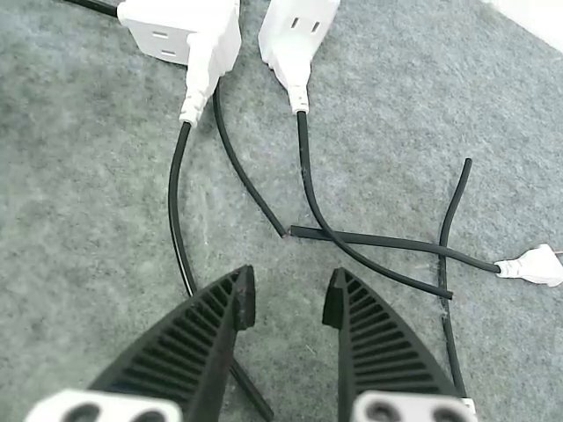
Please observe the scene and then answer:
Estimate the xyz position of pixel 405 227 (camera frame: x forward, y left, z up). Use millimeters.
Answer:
(209, -61, -8)

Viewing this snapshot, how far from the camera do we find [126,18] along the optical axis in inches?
6.68

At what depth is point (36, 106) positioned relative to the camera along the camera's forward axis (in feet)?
0.55

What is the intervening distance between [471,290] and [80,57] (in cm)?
22.2

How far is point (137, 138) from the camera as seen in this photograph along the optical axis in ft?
0.58

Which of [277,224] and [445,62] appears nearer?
[277,224]

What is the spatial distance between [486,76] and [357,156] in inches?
5.68

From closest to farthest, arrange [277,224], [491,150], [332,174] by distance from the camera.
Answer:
[277,224] → [332,174] → [491,150]

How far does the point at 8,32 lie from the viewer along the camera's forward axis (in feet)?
0.58

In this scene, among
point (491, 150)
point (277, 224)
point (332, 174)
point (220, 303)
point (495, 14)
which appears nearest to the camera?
point (220, 303)

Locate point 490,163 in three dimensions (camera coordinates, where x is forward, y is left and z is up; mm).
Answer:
(252, -128, 31)

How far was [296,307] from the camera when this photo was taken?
172 millimetres

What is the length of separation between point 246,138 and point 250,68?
45 mm

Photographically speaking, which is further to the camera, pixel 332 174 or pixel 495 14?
pixel 495 14

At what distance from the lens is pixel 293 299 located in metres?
0.17

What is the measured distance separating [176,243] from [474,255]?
15.9 centimetres

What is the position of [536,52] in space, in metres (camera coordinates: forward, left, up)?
(0.329, -0.205, 0.132)

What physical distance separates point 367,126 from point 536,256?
12.0cm

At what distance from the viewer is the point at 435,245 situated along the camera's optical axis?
0.21 metres

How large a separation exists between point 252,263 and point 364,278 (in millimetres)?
55

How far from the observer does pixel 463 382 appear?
0.608 feet

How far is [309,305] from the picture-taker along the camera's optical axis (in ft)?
0.57

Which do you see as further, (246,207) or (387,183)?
(387,183)
